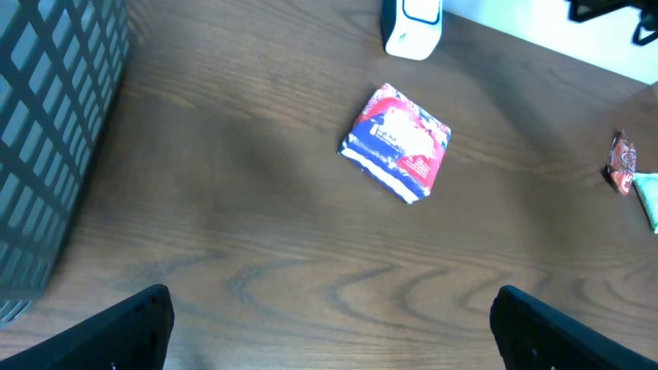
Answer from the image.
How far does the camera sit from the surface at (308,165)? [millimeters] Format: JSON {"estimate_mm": 452}
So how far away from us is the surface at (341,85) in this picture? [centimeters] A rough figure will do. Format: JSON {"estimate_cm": 52}
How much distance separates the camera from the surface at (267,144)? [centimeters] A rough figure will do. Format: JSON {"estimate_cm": 44}
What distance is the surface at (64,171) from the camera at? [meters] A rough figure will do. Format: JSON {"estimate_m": 0.28}
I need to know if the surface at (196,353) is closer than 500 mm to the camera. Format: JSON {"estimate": true}
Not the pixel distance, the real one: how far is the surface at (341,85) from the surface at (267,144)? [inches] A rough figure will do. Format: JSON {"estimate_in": 6}
